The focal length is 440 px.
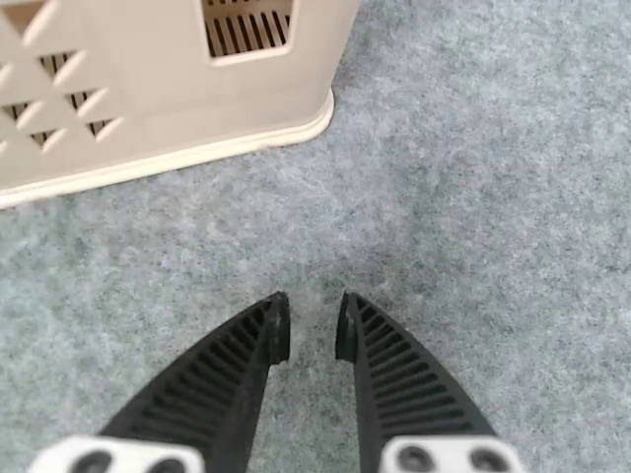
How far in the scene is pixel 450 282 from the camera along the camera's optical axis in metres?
0.169

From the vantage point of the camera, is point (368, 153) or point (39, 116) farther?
point (368, 153)

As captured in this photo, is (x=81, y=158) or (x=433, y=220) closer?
(x=81, y=158)

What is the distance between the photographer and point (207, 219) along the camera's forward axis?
0.529 ft

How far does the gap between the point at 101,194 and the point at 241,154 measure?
51 mm

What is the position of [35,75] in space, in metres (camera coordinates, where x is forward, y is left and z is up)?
(0.102, 0.067, 0.037)

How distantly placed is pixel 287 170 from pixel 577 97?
138mm

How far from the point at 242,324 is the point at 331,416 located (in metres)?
0.058

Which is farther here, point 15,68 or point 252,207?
point 252,207

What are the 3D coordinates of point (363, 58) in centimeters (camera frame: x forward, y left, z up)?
(19.0, -1.6, 7.6)

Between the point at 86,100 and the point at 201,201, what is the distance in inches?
2.08

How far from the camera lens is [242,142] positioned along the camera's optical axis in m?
0.165

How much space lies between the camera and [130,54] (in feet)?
0.347

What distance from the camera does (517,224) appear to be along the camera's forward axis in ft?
0.592

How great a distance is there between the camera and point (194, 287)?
0.155 meters

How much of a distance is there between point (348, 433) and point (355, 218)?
76mm

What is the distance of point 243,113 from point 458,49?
4.31 inches

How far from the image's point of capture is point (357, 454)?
5.84 inches

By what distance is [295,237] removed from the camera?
0.164m

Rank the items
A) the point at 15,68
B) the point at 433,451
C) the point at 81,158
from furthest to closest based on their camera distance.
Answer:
the point at 81,158, the point at 15,68, the point at 433,451

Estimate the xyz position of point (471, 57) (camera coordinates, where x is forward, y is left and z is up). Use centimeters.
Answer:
(19.9, -6.5, 8.0)

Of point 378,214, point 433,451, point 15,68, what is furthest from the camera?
point 378,214

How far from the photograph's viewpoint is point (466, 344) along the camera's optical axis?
6.46 inches
